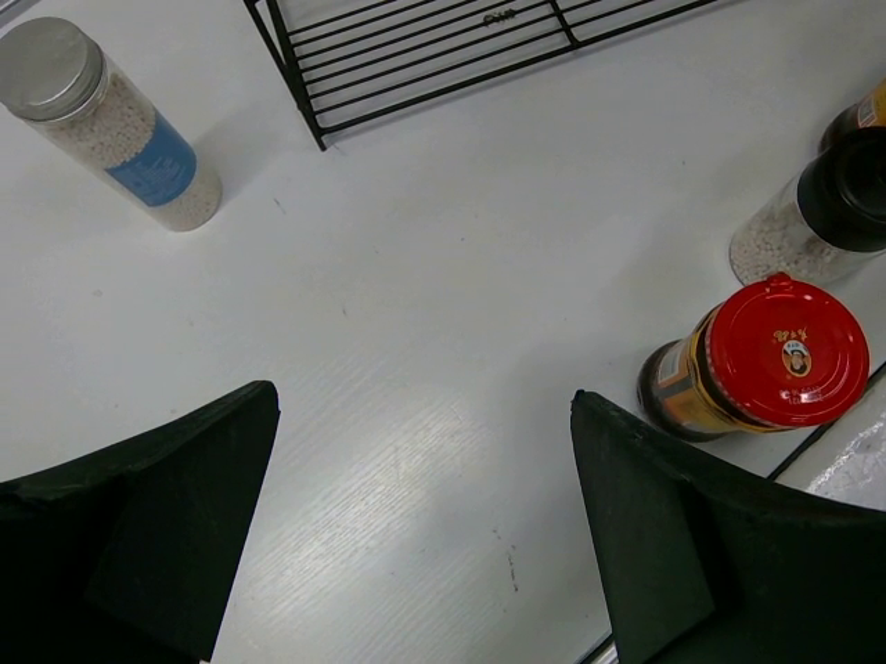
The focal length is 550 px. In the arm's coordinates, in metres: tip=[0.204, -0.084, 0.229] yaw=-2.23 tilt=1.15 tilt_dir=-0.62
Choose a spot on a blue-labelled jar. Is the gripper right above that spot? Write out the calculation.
Blue-labelled jar: pixel (111, 125)
Spot straight below the gripper: (461, 451)
Offset right in the image ≈ -0.197 m
Offset up in the image ≈ 0.175 m
Image right, in the arm's axes = (cos(yaw), sin(yaw)) = (cos(-2.23), sin(-2.23)) = (-0.612, -0.790)
Image up, in the arm's axes = (-sin(yaw), cos(yaw)) = (0.790, -0.612)
Move = offset right × image right + offset up × image up = -0.197 × (-0.612, -0.790) + 0.175 × (0.790, -0.612) = (0.259, 0.049) m
Target = tip + move = (0.204, -0.084) + (0.259, 0.049) = (0.463, -0.035) m
Distance to move = √(0.259² + 0.049²) = 0.264 m
Lined up (within 0.02 m)? 0.264 ≥ 0.02, so no
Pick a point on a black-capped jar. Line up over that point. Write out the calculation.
Black-capped jar: pixel (831, 208)
Spot straight below the gripper: (461, 451)
Offset right in the image ≈ 0.196 m
Offset up in the image ≈ 0.118 m
Image right, in the arm's axes = (cos(yaw), sin(yaw)) = (cos(-2.23), sin(-2.23)) = (-0.612, -0.790)
Image up, in the arm's axes = (-sin(yaw), cos(yaw)) = (0.790, -0.612)
Move = offset right × image right + offset up × image up = 0.196 × (-0.612, -0.790) + 0.118 × (0.790, -0.612) = (-0.027, -0.227) m
Target = tip + move = (0.204, -0.084) + (-0.027, -0.227) = (0.177, -0.311) m
Distance to move = √((-0.027)² + (-0.227)²) = 0.229 m
Lined up to begin with (within 0.02 m)? 0.229 ≥ 0.02, so no
